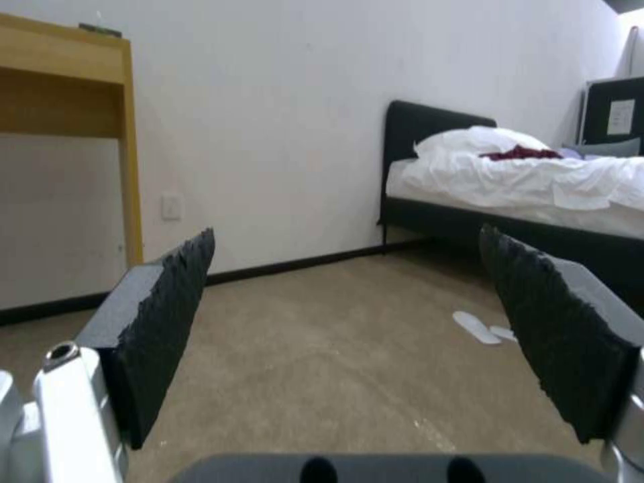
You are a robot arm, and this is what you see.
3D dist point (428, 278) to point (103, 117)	1.7 metres.
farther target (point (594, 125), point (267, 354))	Point (594, 125).
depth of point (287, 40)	1.7 metres.
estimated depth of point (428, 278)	1.9 metres.
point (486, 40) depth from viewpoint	2.7 metres.
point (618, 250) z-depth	1.2 metres.
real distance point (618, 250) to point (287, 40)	1.6 metres.
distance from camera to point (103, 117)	1.3 metres.
